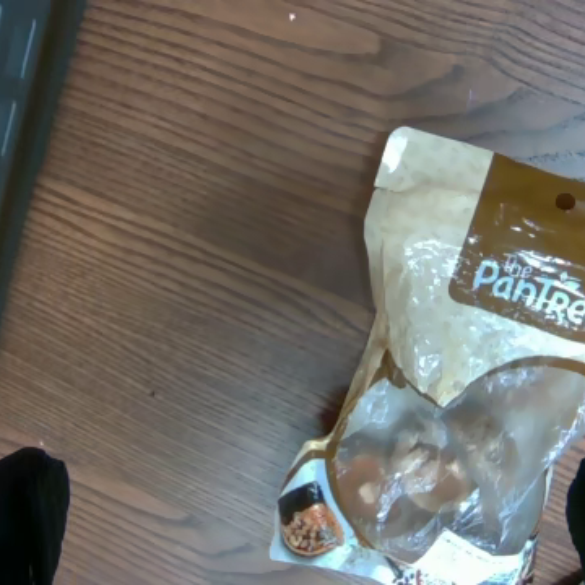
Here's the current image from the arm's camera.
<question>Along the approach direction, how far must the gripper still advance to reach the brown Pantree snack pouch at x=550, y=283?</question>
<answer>Approx. 12.2 cm</answer>
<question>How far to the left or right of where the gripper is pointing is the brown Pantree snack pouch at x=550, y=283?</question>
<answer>9.6 cm to the right</answer>
